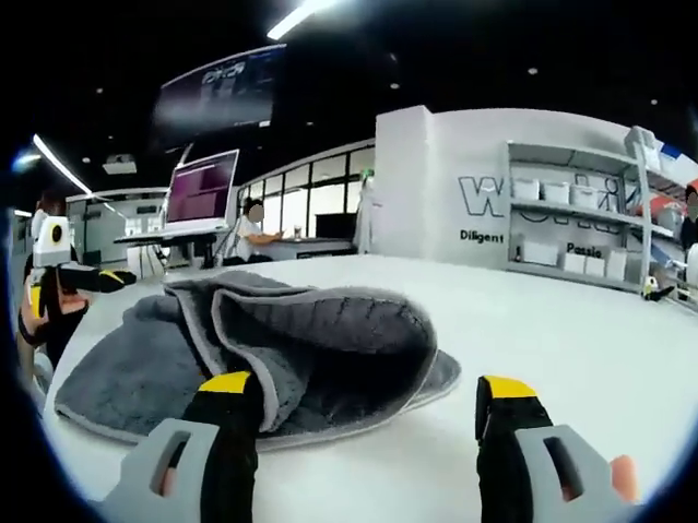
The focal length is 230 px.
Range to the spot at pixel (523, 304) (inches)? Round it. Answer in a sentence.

The camera is separated from the spot at pixel (523, 304) by 14 in.

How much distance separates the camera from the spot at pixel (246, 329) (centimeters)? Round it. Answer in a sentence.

Along the camera's viewing axis, the spot at pixel (246, 329) is 16 cm out.

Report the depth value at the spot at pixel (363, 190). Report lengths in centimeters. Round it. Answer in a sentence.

The camera is separated from the spot at pixel (363, 190) by 281 cm.

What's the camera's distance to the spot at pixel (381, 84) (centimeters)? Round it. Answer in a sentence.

Relative to the camera, the spot at pixel (381, 84) sits at a depth of 216 cm.

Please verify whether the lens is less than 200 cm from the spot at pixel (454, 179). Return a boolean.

false

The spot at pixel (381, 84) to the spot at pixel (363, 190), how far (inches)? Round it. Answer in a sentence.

The direct distance between the spot at pixel (381, 84) and the spot at pixel (363, 190) works out to 56 in.

